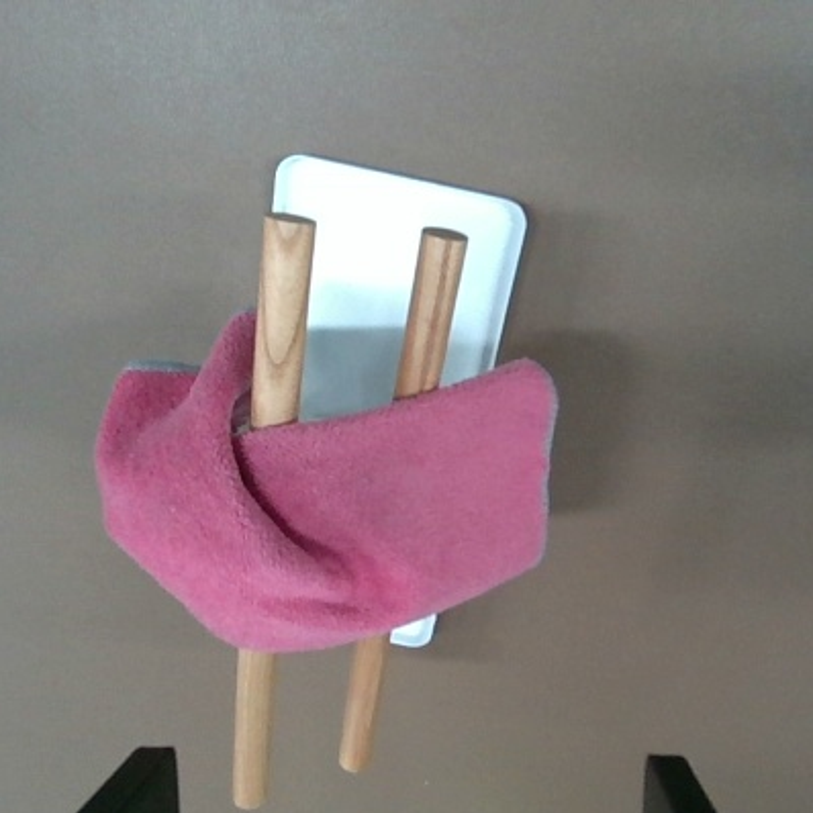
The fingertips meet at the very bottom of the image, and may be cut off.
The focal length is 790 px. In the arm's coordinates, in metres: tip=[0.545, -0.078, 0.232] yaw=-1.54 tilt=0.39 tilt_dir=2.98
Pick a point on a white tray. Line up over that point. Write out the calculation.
White tray: pixel (370, 215)
Where the gripper would land: (457, 514)
Offset right in the image ≈ -0.043 m
Offset up in the image ≈ 0.086 m
Image right, in the arm's axes = (cos(yaw), sin(yaw)) = (cos(-1.54), sin(-1.54)) = (0.031, -1.000)
Image up, in the arm's axes = (-sin(yaw), cos(yaw)) = (1.000, 0.031)
Move = offset right × image right + offset up × image up = -0.043 × (0.031, -1.000) + 0.086 × (1.000, 0.031) = (0.085, 0.046) m
New position = tip + move = (0.545, -0.078) + (0.085, 0.046) = (0.630, -0.032) m
Length of the move = √(0.085² + 0.046²) = 0.097 m
Already lined up (within 0.02 m)? 0.097 ≥ 0.02, so no
